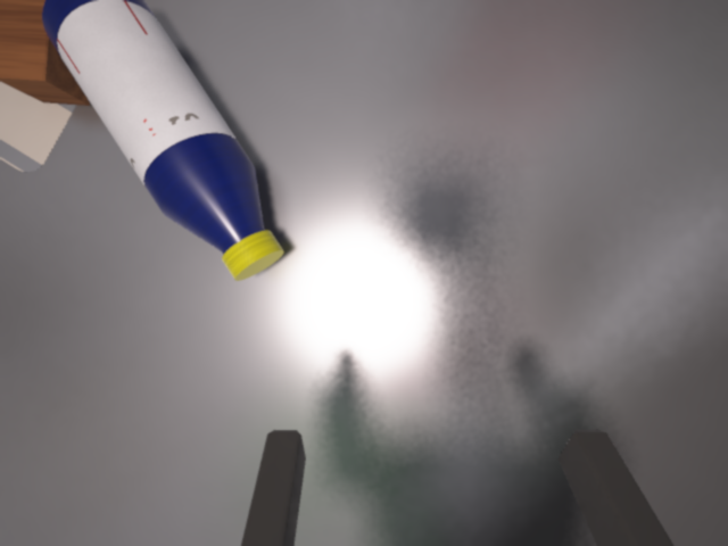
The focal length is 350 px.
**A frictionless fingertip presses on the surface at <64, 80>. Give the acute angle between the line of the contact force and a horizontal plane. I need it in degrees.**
0°

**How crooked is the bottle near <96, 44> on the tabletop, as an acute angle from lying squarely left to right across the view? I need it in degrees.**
56°

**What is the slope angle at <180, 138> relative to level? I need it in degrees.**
20°

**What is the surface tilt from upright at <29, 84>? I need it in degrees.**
1°

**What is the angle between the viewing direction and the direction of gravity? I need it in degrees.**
4°

